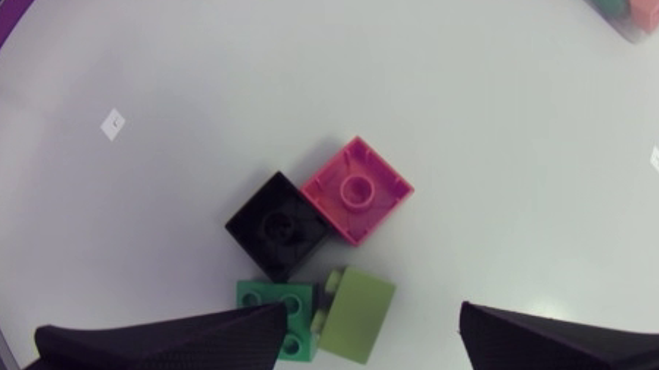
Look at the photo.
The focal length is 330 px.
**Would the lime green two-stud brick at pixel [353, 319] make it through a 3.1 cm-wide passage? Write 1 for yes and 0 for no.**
1

